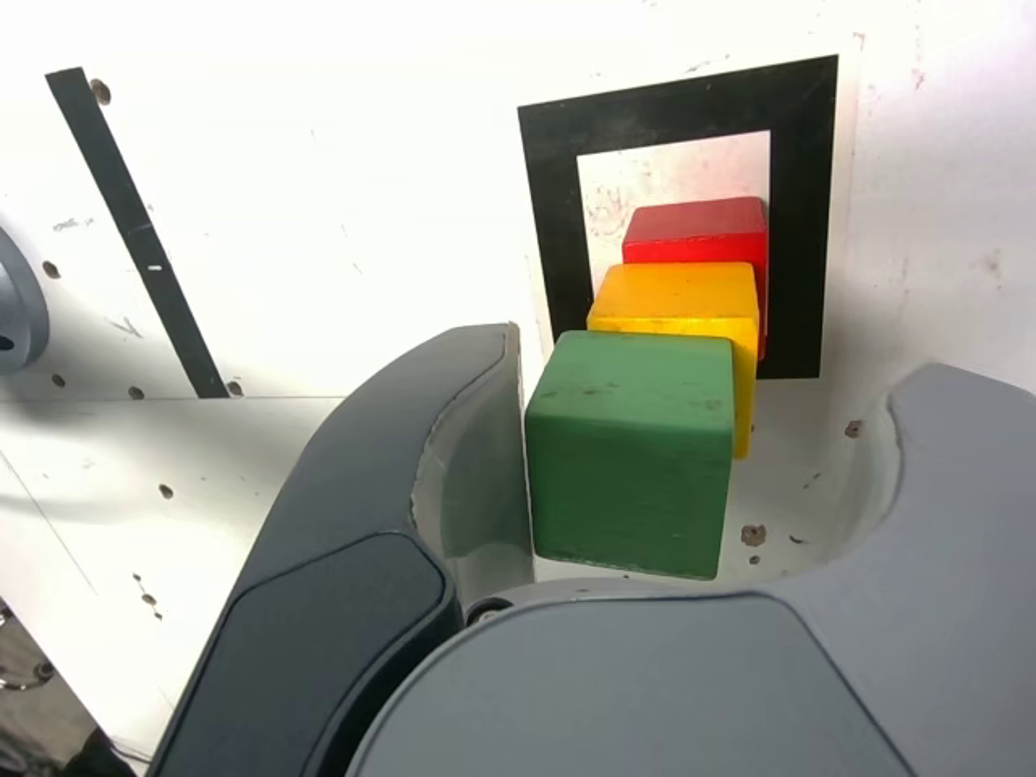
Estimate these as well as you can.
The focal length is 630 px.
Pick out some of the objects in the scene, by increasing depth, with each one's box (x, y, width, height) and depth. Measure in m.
1. green block: [526, 332, 207, 248]; 0.118 m
2. yellow block: [588, 262, 171, 196]; 0.159 m
3. red block: [623, 197, 146, 162]; 0.179 m

